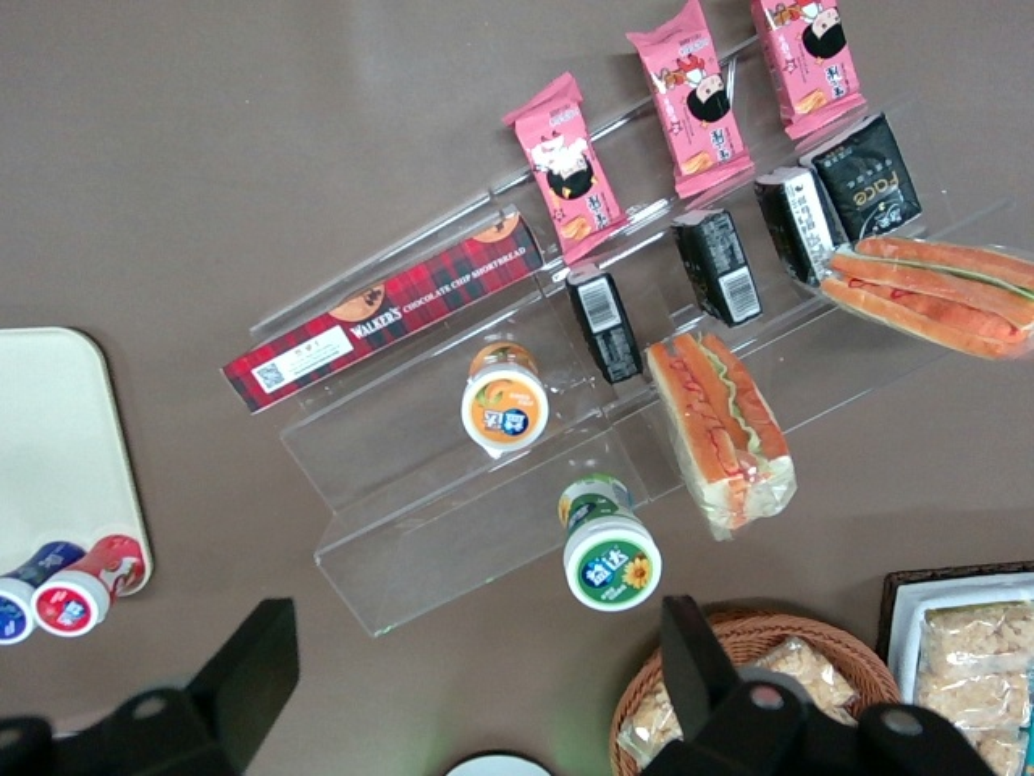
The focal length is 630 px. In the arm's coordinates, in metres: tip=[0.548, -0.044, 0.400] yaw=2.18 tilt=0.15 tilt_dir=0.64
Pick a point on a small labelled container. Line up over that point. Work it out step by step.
Small labelled container: at (504, 411)
Where the gripper would land: (507, 366)
Error right in the picture: about -0.003 m
Error up in the picture: about -0.027 m
Picture right, in the arm's axes = (cos(yaw), sin(yaw)) = (cos(2.18), sin(2.18)) = (-0.572, 0.820)
Picture up, in the arm's axes = (-sin(yaw), cos(yaw)) = (-0.820, -0.572)
Move = error right * picture right + error up * picture up = -0.003 * (-0.572, 0.820) + (-0.027) * (-0.820, -0.572) = (0.024, 0.013) m
Goal = tip + move = (0.548, -0.044) + (0.024, 0.013) = (0.572, -0.031) m
Length of the move = sqrt(0.024^2 + 0.013^2) = 0.027 m
Lined up already (within 0.02 m)? 0.027 >= 0.02, so no
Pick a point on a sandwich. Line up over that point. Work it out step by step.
Sandwich: at (727, 437)
Where the gripper would land: (507, 366)
Error right in the picture: about 0.120 m
Error up in the picture: about -0.026 m
Picture right, in the arm's axes = (cos(yaw), sin(yaw)) = (cos(2.18), sin(2.18)) = (-0.572, 0.820)
Picture up, in the arm's axes = (-sin(yaw), cos(yaw)) = (-0.820, -0.572)
Move = error right * picture right + error up * picture up = 0.120 * (-0.572, 0.820) + (-0.026) * (-0.820, -0.572) = (-0.047, 0.113) m
Goal = tip + move = (0.548, -0.044) + (-0.047, 0.113) = (0.501, 0.069) m
Length of the move = sqrt((-0.047)^2 + 0.113^2) = 0.122 m
Lined up already (within 0.02 m)? 0.122 >= 0.02, so no
